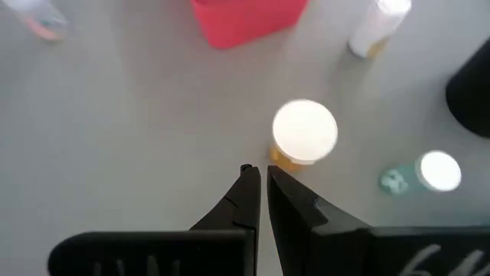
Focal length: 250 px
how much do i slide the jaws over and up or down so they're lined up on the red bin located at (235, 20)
left: 1.8 cm, up: 7.5 cm
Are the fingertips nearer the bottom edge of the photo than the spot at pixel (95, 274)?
no
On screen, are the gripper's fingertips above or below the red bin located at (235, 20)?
below
